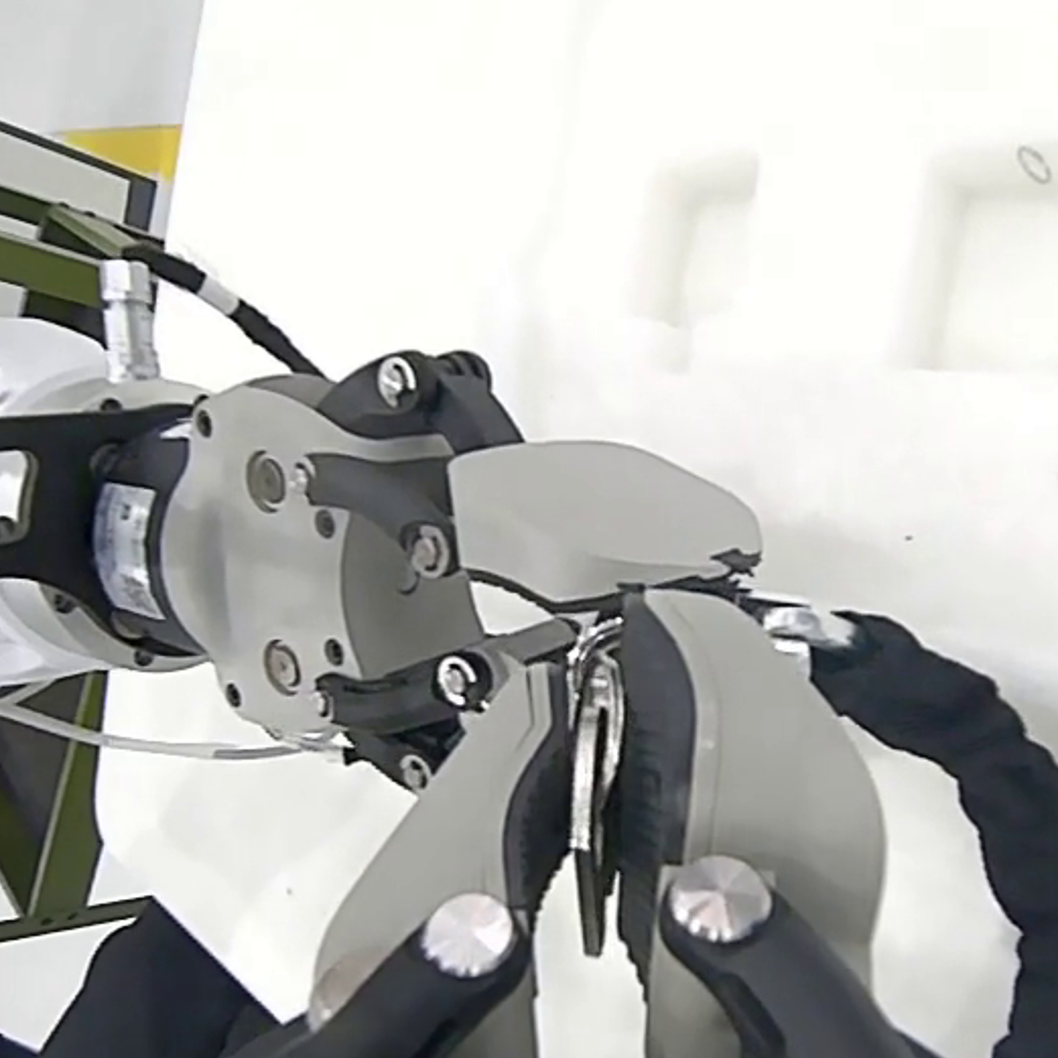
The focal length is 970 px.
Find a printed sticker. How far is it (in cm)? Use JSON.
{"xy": [122, 526], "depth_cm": 21.0}
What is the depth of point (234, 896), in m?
0.494
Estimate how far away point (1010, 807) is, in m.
0.219
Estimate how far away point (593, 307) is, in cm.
29.4
